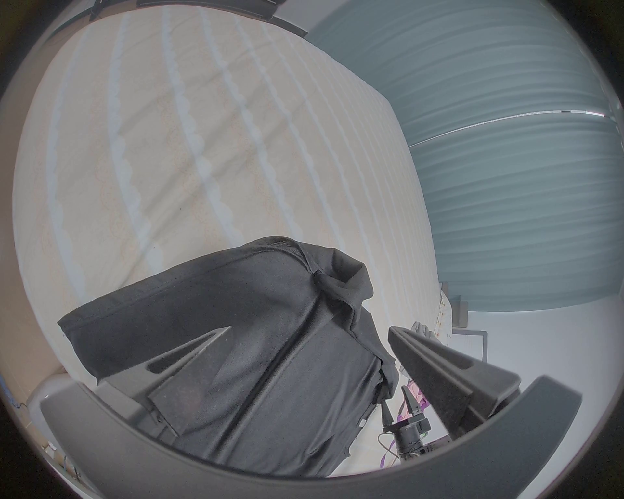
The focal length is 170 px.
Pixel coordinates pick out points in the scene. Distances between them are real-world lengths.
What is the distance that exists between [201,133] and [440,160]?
4.998ft

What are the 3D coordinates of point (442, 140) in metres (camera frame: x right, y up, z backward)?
(0.987, 0.822, -0.922)

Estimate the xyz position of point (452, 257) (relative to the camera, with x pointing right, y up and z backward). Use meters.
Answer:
(1.293, -0.073, -1.256)

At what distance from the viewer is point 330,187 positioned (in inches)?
10.78

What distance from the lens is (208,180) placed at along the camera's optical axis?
14.7cm

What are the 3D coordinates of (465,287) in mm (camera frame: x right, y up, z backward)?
(1539, -383, -1293)

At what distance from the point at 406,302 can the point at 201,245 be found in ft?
1.901

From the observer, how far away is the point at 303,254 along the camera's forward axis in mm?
213

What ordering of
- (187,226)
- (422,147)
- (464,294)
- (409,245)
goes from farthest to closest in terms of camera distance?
1. (464,294)
2. (422,147)
3. (409,245)
4. (187,226)

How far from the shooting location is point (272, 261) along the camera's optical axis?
0.616 ft

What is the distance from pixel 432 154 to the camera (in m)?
1.029

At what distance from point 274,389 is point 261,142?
31.2 centimetres

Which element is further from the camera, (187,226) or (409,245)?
(409,245)

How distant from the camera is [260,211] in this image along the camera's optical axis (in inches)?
7.31

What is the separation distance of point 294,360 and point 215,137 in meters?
0.283

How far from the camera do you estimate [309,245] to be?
0.225 meters

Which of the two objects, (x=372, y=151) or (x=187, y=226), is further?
(x=372, y=151)

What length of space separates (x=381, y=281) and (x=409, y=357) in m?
0.328

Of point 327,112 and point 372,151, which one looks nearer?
point 327,112

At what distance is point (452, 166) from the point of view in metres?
0.969

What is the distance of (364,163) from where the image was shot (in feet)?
1.231

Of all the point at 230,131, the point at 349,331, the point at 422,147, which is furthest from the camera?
the point at 422,147

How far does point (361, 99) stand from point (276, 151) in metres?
0.534
